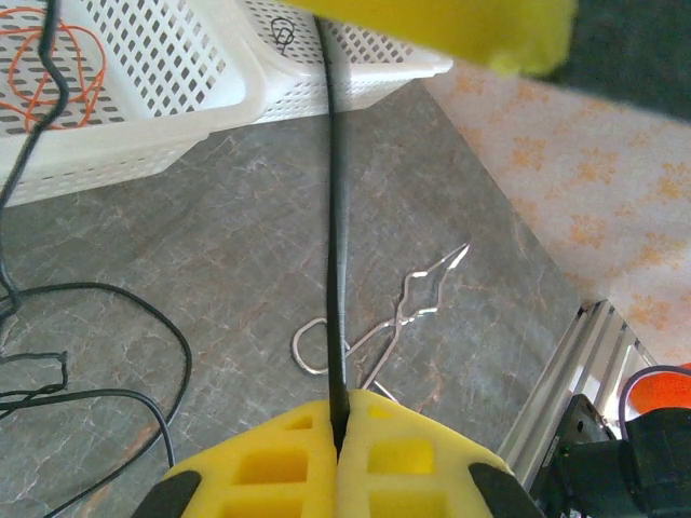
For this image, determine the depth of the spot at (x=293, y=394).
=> About 11.7 in
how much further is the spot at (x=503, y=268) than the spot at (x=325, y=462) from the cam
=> About 17.7 in
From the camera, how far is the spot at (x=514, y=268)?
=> About 20.8 in
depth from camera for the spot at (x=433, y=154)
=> About 21.3 in
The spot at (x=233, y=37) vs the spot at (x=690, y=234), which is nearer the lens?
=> The spot at (x=233, y=37)
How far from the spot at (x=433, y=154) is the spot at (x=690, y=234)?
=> About 13.4 in
